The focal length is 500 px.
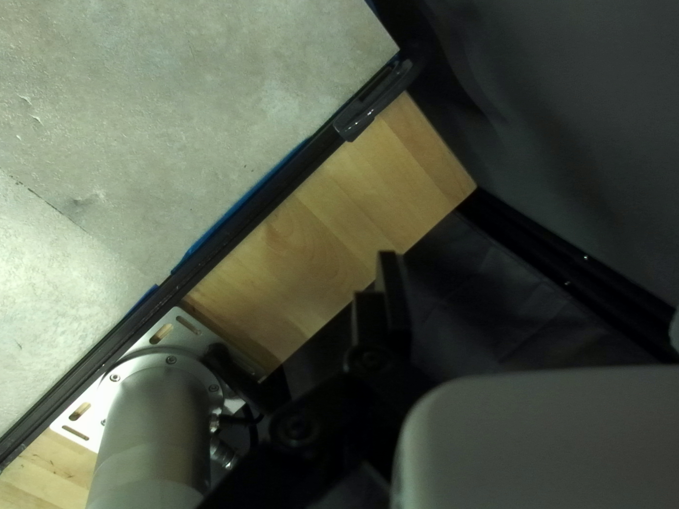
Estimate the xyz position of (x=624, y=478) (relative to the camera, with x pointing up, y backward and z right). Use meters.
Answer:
(-0.029, -0.066, 0.037)

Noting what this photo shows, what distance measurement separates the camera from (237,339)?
20.44 inches

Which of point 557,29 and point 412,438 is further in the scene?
point 557,29

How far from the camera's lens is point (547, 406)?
0.076m

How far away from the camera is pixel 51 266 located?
0.440 meters

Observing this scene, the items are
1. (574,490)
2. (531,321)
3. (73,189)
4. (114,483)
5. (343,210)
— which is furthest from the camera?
(531,321)

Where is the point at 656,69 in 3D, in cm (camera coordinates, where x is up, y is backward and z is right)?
(11.5, -31.8, 19.6)

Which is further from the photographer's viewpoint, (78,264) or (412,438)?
(78,264)

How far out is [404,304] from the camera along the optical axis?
0.398ft

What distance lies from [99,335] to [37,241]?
0.106 meters

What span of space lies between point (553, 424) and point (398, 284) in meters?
0.060

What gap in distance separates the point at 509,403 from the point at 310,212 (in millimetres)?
414

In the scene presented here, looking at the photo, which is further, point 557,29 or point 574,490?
point 557,29

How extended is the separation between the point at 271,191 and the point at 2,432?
36.5cm

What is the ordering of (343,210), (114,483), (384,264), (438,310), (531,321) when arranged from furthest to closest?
(438,310) → (531,321) → (343,210) → (114,483) → (384,264)

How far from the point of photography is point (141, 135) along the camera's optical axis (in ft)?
1.363

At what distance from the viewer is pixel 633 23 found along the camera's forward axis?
1.017 feet

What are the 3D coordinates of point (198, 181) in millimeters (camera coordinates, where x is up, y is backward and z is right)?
(65, -442, -124)

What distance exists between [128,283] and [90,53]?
199 mm

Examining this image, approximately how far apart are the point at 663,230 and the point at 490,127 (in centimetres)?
23.2

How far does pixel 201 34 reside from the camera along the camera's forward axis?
397mm

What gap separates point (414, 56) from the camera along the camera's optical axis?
0.435 meters

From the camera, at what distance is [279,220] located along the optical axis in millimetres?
478
